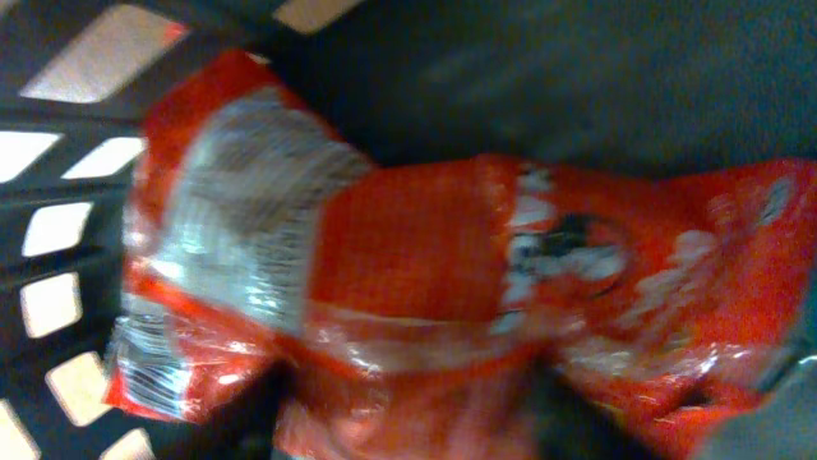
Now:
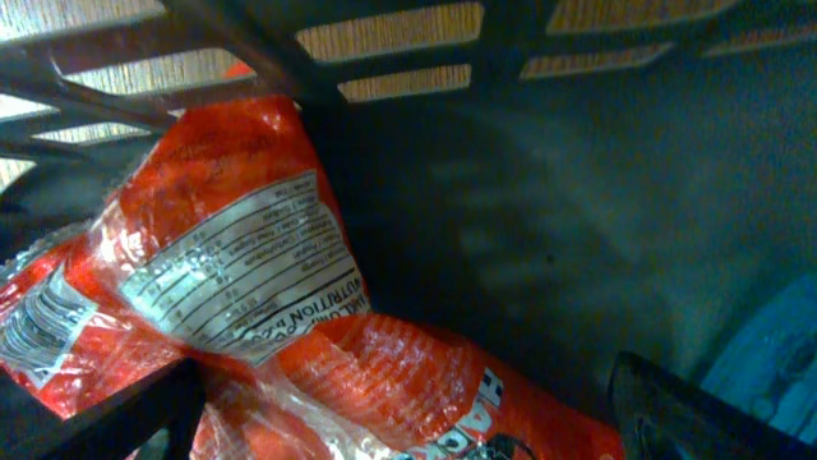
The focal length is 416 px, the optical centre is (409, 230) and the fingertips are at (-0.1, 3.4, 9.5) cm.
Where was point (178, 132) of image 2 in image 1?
[153, 123]
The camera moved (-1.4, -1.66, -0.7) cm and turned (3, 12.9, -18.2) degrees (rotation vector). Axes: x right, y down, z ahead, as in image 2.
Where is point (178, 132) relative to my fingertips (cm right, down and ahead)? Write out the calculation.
Same point in image 1: (153, 123)
Lens distortion: small
Without the rotation = (153, 123) rotated by (-3, -12.9, 18.2) degrees = (64, 27)
Disparity in x = 64 - 178 = -114 px
Pixels from centre = 64 - 409 = -345 px
Depth = (focal length * move right - pixels from centre * move ahead) / disparity = (416 * (-1.4) - (-345) * (-0.7)) / (-114) = (-582.4 - 241.5) / (-114) = -823.9 / (-114) = 7.2 cm
Right of the camera = (x - centre x) * depth / focal length = (178 - 409) * 7.2 / 416 = -4.0 cm
Down from the camera = (y - centre y) * depth / focal length = (132 - 230) * 7.2 / 416 = -1.7 cm
Offset = (right, down, depth) - fingertips = (-4.0, -1.7, 7.2) - (-0.1, 3.4, 9.5) = (-3.9, -5.1, -2.3) cm
Between the fingers? no
